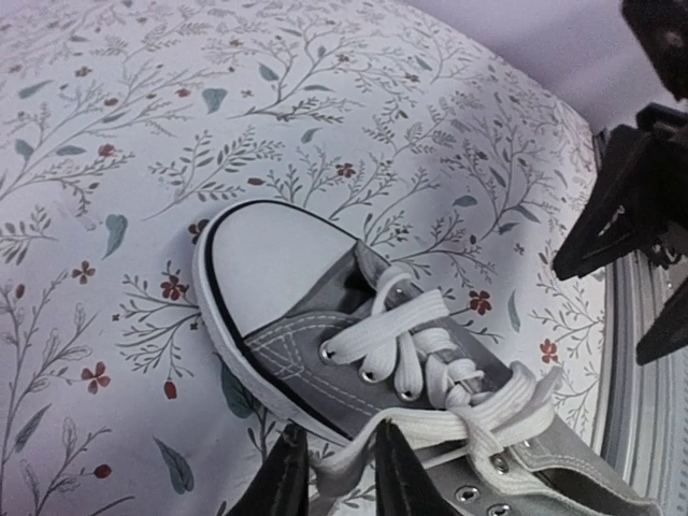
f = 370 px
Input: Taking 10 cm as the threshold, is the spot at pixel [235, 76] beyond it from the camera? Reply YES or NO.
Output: YES
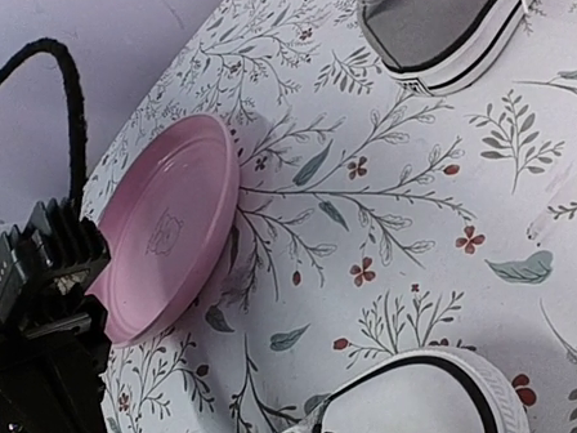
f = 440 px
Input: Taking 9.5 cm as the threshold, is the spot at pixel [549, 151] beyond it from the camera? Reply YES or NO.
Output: YES
